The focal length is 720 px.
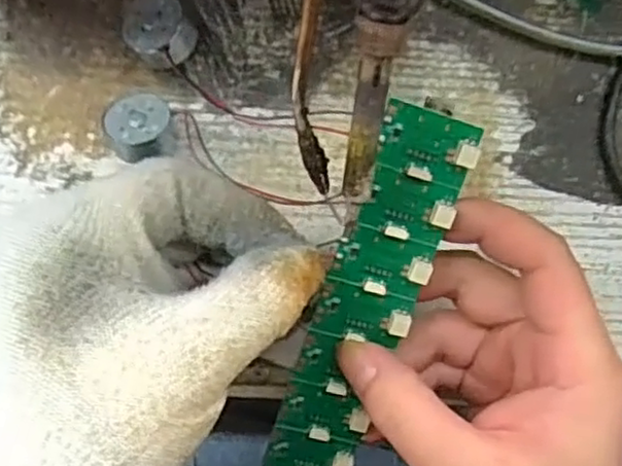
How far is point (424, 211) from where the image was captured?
22.4cm

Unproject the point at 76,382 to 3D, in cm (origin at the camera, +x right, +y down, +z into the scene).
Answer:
(-6.0, 3.8, 18.7)

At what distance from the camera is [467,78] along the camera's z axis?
0.289 metres

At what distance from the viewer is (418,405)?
215mm

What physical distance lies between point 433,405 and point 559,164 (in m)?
0.128

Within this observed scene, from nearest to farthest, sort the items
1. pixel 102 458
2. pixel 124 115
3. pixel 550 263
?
pixel 102 458
pixel 550 263
pixel 124 115

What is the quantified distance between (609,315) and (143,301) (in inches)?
7.81

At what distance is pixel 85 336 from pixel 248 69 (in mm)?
136

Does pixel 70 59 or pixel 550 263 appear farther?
pixel 70 59

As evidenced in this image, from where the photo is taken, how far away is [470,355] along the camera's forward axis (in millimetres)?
251

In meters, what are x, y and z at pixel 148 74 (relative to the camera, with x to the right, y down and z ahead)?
(-0.061, -0.060, 0.285)

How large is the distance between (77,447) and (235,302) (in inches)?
2.15

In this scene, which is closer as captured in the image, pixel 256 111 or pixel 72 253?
pixel 72 253

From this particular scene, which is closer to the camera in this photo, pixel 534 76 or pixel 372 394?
pixel 372 394

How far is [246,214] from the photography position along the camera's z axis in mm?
218

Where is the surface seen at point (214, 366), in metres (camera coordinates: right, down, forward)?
(-0.025, 0.036, 0.191)

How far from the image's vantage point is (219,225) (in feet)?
0.718

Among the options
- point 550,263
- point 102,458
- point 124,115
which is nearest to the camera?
point 102,458

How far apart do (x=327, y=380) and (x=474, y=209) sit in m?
0.076

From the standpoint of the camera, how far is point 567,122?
0.952 ft

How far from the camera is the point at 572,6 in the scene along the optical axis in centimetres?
28.9

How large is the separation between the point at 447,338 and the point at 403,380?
0.122ft

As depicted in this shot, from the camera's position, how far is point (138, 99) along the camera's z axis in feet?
0.899
